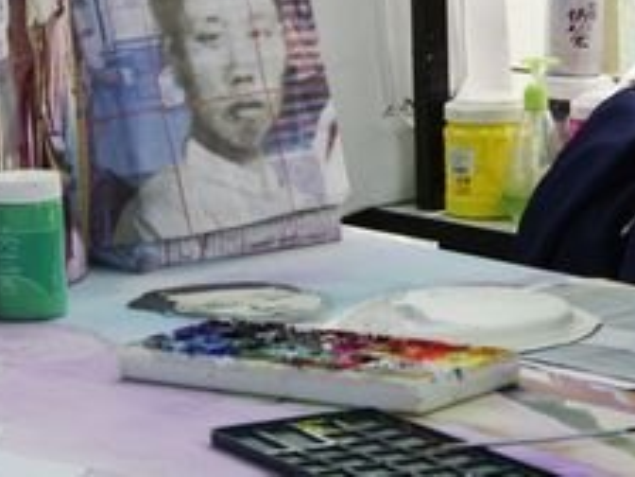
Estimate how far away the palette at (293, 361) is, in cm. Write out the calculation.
Opposite edges: (130, 343), (509, 386)
Physical size ≈ 26.7 cm
Size in pixels = √((509 − 130)² + (386 − 343)²) = 381 px
Focal length ≈ 3530 px
Distance = focal length × physical size / size in pixels = 3530 × 26.7 / 381 = 247.4 cm
